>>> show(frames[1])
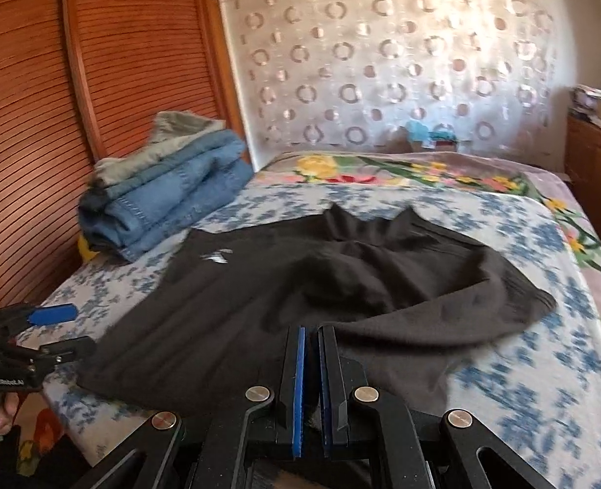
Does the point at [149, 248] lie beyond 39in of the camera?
no

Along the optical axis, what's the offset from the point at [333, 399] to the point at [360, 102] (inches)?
approximately 74.1in

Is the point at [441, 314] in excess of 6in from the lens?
yes

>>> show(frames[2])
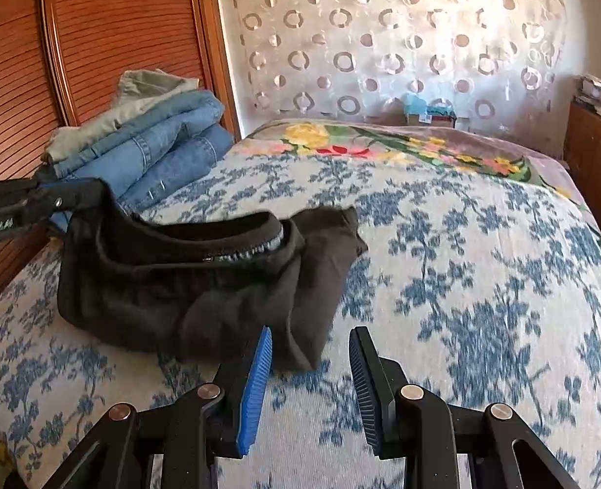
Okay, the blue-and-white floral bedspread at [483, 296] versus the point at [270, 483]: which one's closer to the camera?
the point at [270, 483]

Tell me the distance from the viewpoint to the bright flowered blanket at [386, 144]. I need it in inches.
approximately 44.7in

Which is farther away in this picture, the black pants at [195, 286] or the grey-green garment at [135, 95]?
the grey-green garment

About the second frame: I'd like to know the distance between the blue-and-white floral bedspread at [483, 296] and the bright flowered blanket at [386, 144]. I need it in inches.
approximately 41.8in

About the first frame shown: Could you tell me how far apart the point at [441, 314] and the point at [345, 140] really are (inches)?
approximately 83.6in

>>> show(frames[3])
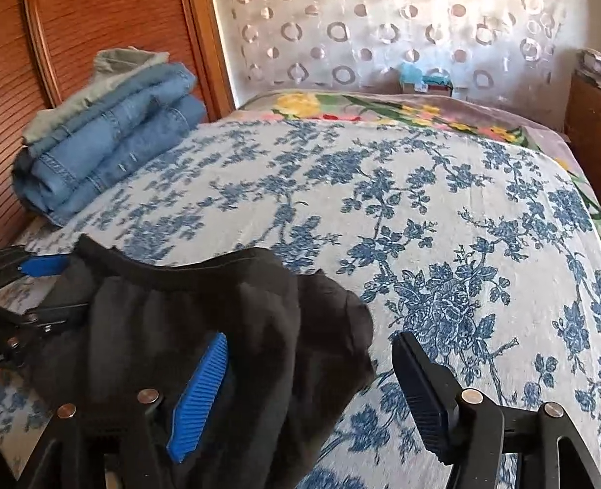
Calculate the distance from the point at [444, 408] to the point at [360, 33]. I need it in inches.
approximately 82.4in

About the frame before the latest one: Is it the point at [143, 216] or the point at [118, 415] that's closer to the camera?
the point at [118, 415]

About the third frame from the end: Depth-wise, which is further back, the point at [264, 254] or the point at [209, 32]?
the point at [209, 32]

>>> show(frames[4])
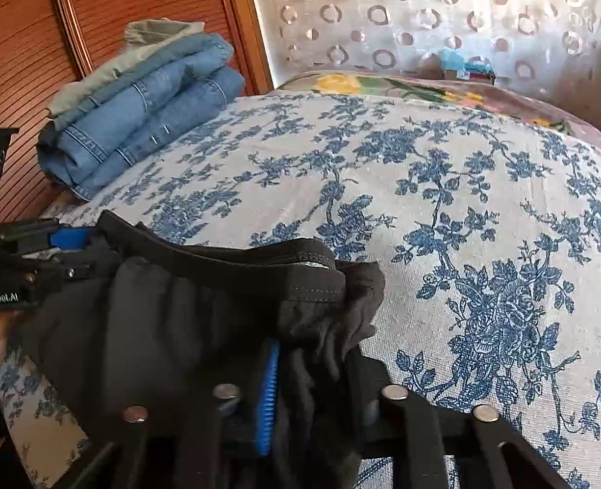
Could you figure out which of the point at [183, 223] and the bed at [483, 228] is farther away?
the point at [183, 223]

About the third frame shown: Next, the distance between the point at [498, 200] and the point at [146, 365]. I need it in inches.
approximately 10.9in

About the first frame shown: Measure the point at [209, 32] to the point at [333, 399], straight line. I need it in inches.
approximately 61.2in

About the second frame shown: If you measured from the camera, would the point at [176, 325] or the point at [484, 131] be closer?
the point at [176, 325]

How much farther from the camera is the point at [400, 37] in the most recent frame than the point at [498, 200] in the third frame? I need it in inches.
51.8in

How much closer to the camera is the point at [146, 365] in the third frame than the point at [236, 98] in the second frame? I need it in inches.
80.7in

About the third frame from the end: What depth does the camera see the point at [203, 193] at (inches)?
approximately 14.3in

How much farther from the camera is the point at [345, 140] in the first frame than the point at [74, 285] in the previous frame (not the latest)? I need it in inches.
78.2in

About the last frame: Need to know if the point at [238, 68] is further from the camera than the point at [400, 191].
yes

